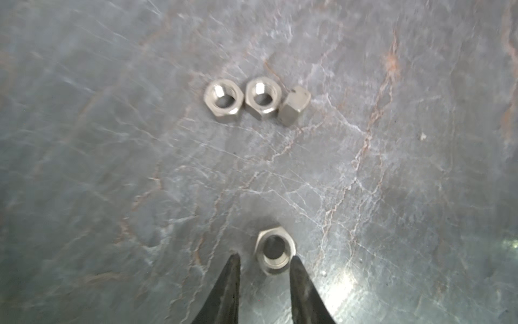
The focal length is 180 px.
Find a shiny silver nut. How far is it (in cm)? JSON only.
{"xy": [224, 97], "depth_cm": 12.5}
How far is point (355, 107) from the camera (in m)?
0.133
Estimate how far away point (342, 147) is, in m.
0.127
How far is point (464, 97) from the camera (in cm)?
14.2
